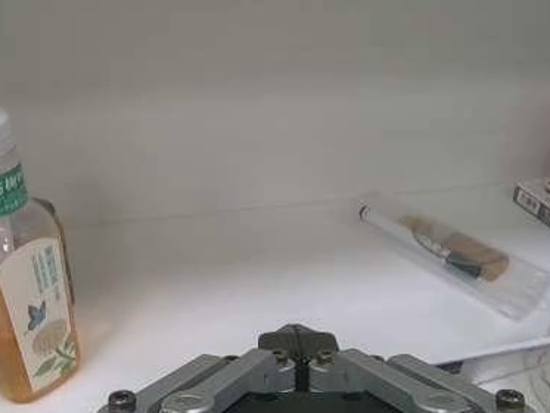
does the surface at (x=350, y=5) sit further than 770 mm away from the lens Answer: No.
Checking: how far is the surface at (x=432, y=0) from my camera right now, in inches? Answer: Somewhere near 21.3 in.
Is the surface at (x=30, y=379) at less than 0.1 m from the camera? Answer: No.
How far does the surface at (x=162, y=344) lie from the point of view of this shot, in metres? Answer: Roughly 0.433 m from the viewpoint.
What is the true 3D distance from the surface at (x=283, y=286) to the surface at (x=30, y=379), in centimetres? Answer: It comes to 21.6 cm.
